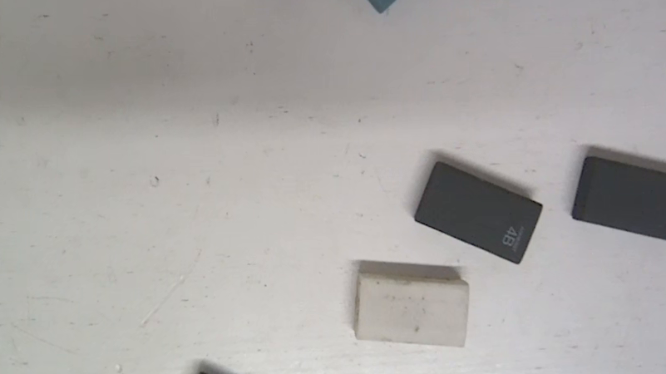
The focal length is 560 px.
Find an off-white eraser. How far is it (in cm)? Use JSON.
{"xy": [411, 310], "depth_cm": 22.6}
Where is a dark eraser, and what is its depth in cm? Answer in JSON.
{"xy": [488, 217], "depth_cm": 22.5}
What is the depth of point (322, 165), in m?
0.23
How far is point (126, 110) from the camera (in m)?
0.23
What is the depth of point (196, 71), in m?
0.23
